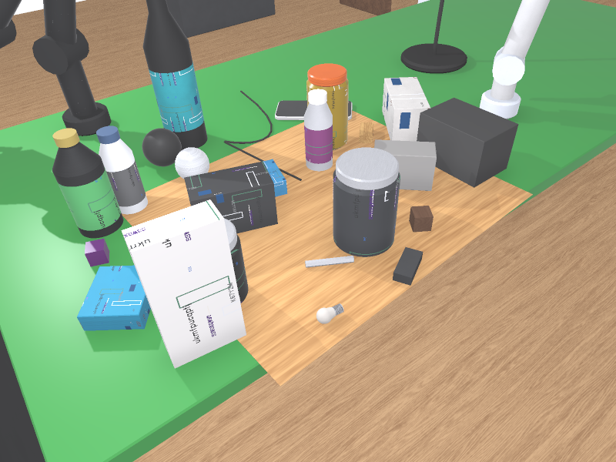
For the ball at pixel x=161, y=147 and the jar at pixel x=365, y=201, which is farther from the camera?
ball
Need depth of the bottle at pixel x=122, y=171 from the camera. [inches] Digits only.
28.1
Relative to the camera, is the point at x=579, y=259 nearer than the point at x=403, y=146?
no
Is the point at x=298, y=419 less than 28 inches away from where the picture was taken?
no
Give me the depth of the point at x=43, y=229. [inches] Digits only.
29.2
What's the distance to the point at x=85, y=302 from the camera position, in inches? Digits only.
23.2
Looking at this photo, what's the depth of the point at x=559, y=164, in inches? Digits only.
32.5
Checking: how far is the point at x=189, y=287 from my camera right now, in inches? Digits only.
19.1
